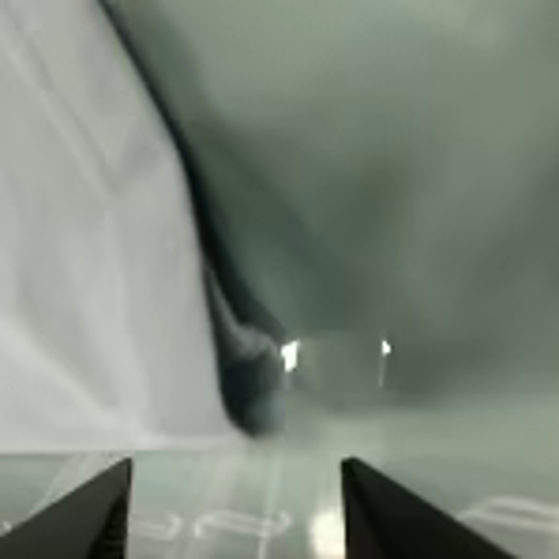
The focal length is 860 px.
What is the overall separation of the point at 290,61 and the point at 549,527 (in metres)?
0.12

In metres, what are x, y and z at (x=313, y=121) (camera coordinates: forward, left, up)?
(0.145, -0.006, 0.026)

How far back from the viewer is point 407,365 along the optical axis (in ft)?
0.57

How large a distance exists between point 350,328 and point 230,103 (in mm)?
51

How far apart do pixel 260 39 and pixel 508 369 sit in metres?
0.08

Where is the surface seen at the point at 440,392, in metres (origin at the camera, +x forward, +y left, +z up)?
(0.174, -0.032, -0.023)

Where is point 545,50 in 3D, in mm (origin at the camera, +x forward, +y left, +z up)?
(124, -37, 32)

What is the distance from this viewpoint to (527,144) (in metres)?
0.13

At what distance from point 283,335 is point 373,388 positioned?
2.2 cm

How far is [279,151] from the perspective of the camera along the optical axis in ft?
0.49

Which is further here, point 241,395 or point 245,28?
point 241,395

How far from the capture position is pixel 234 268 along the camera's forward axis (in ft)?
0.57

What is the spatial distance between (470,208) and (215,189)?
0.154 feet

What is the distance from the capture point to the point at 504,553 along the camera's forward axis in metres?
0.14

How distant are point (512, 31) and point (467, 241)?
38mm

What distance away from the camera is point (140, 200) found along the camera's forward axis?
0.16m

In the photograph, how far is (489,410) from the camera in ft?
0.56

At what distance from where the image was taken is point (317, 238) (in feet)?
0.53

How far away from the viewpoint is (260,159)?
153 mm

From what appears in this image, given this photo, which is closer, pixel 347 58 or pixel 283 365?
pixel 347 58
